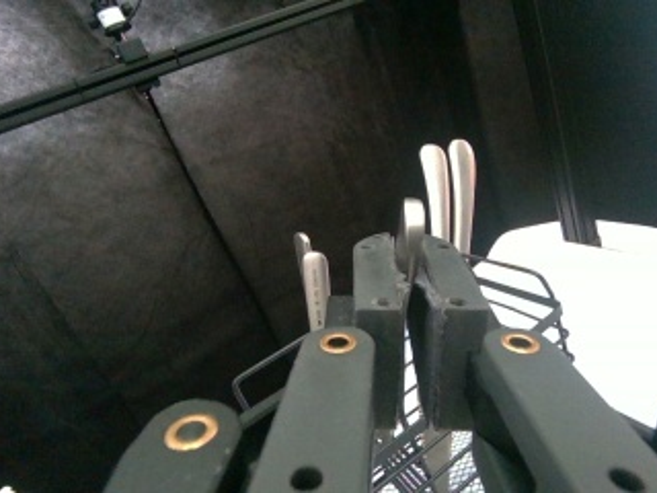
How far back from the lens is the surface at (286, 150), in mm?

Its depth is about 1113 mm.

What distance is the surface at (645, 60) from the camera at, in mm?

1031 mm from the camera.

Guess how far the surface at (333, 381) is from the lens. I need it in mm.

I'd say 63 mm.

Which object lies further away from the lens, the surface at (138, 415) or the surface at (469, 91)?

The surface at (469, 91) is more distant.

distance camera the surface at (103, 368)
I need it in mm.

About 1025 mm from the camera.

Checking: how far is the surface at (226, 395) from my camera right now, in mm?

Close to 1168 mm.

